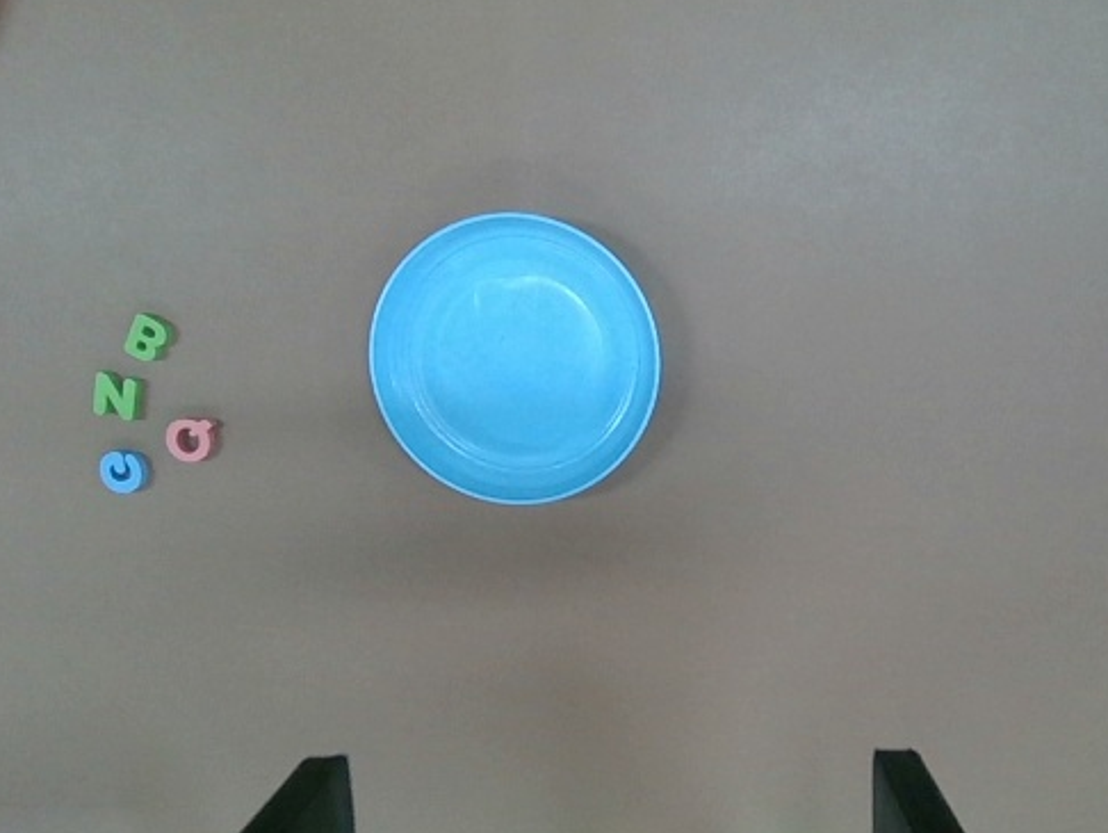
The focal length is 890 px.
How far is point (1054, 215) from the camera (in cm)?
58.4
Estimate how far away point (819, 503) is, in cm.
63.4
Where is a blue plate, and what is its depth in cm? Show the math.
Location: (516, 345)
Opposite edges: (370, 358), (660, 358)
Size in pixels = 660 - 370 = 290 px
Actual size ~ 19.7 cm
Depth = focal length * actual size / size in pixels = 890 * 19.7 / 290 = 60.5 cm
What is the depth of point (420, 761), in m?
0.694
